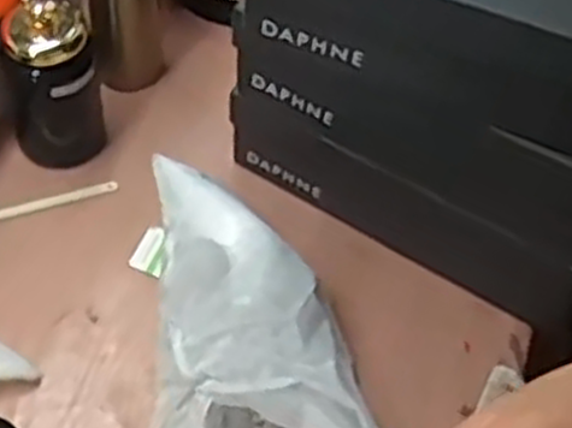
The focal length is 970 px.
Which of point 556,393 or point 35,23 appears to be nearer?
point 556,393

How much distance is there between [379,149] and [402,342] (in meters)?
0.153

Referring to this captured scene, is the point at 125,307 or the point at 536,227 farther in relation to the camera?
the point at 125,307

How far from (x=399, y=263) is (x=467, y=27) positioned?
265mm

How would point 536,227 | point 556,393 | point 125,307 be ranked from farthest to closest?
1. point 125,307
2. point 536,227
3. point 556,393

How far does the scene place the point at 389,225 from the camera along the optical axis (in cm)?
78.3

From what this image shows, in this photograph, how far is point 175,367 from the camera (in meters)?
0.649

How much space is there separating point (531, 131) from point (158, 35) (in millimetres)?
390

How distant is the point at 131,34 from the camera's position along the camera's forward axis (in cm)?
85.4

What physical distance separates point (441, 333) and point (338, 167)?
0.493 ft

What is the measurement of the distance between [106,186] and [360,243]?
0.221 meters

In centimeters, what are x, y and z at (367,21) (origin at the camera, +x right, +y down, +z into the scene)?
(5.1, -12.2, 60.7)

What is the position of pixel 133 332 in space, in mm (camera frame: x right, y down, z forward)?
(-118, 91, 743)

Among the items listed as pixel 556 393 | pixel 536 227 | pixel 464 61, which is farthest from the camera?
pixel 536 227

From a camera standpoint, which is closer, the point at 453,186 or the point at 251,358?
the point at 251,358

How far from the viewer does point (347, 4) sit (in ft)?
1.983

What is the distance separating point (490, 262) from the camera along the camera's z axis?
74.3cm

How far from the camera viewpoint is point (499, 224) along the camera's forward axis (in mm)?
702

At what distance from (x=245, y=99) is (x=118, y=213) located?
0.490 ft

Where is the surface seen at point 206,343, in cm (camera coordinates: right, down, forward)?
(-5.3, 8.5, 64.5)

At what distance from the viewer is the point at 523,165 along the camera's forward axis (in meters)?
0.646

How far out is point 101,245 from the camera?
796mm

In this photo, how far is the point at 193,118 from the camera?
2.784ft
